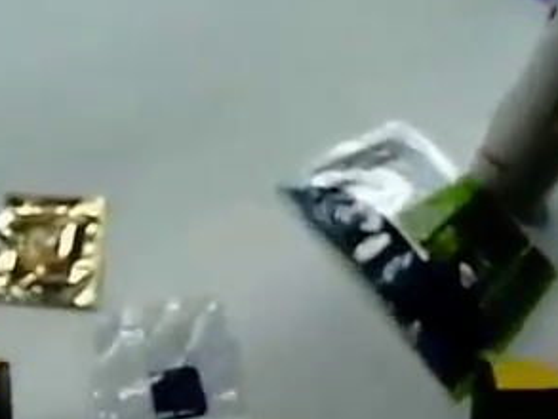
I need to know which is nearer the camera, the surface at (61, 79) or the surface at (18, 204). Weighing the surface at (61, 79) against the surface at (18, 204) for camera distance, the nearer is the surface at (18, 204).
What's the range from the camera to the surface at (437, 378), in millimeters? Relative to the camera, the surface at (437, 378) sits at a depth of 173 mm.
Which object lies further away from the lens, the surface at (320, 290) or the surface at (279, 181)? In terms of distance to the camera, between the surface at (320, 290) and the surface at (279, 181) the larger belongs to the surface at (279, 181).
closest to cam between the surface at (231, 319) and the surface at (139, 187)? Between the surface at (139, 187) and the surface at (231, 319), the nearer to the camera turns out to be the surface at (231, 319).
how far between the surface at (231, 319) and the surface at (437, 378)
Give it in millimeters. The distance from the surface at (231, 319) to the surface at (437, 378) is 103 mm.
